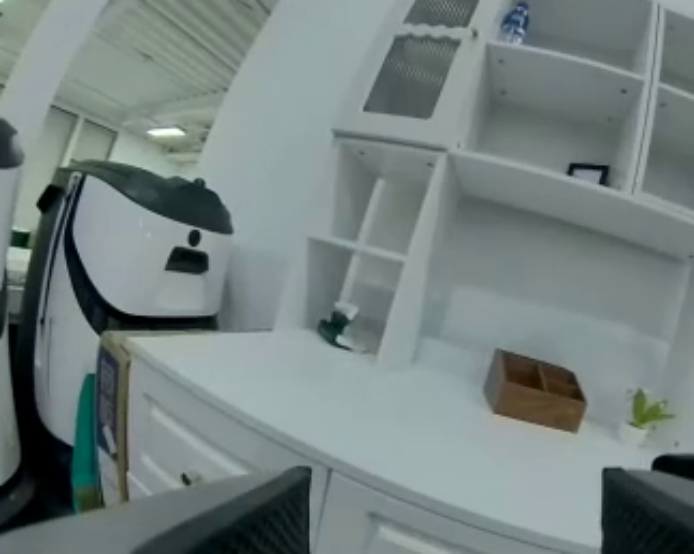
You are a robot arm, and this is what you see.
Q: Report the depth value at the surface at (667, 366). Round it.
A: 54 cm
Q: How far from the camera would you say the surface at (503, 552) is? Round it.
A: 22 cm
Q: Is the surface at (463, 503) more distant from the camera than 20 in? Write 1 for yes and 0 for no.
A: 0
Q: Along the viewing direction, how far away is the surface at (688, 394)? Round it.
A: 41 cm
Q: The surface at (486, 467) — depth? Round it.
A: 33 cm
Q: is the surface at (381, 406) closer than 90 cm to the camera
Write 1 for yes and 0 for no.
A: 1
